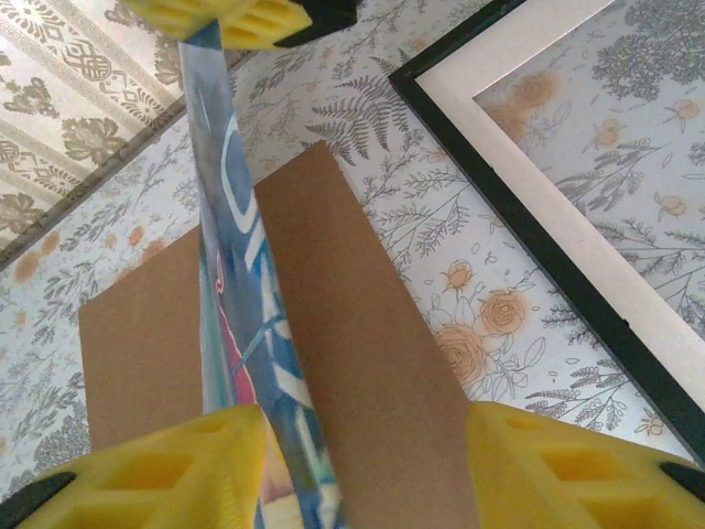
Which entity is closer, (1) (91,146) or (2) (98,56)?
(2) (98,56)

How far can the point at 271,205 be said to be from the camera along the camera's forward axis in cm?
38.2

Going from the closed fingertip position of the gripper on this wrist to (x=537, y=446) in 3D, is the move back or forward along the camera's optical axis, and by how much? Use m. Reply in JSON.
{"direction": "back", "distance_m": 0.024}

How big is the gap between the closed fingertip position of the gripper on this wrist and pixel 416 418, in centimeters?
19.1

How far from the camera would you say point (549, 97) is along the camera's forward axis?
0.314 metres

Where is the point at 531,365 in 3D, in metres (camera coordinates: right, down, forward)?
(0.106, 0.060, 0.257)

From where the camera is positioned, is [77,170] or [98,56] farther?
[77,170]

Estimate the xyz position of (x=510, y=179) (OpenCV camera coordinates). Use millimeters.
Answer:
(110, -61, 304)

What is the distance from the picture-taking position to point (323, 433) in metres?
0.290

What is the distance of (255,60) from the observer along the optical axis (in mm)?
469

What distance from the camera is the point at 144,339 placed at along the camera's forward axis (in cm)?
38.6

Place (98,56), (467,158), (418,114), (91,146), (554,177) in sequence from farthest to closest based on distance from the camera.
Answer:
(91,146) → (98,56) → (418,114) → (467,158) → (554,177)

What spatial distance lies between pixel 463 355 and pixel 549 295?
65 millimetres

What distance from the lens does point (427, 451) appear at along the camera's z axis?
0.261m

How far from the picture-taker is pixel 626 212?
266mm

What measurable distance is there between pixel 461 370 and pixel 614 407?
85 millimetres

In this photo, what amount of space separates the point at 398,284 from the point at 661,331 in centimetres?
15.9

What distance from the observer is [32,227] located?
1.738 ft

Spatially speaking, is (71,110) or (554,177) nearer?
(554,177)

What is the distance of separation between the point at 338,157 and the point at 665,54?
24.7 centimetres

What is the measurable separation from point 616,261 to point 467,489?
6.38 inches

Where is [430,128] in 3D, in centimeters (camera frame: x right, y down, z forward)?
(5.8, -10.8, 33.7)

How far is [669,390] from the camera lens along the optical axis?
22.4cm

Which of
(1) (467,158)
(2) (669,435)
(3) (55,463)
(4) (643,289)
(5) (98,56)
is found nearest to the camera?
(2) (669,435)

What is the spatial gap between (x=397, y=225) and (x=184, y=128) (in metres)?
0.294

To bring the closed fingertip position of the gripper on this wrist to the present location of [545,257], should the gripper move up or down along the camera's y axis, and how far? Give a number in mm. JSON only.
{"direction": "up", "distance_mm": 39}

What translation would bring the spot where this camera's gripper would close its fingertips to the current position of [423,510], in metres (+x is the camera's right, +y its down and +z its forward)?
(0.038, 0.110, 0.157)
